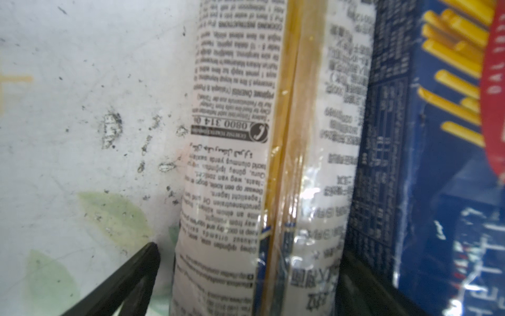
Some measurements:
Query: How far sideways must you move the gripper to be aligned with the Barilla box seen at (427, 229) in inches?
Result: 2.7 right
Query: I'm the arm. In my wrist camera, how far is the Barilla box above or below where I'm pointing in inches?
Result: 1.3 up
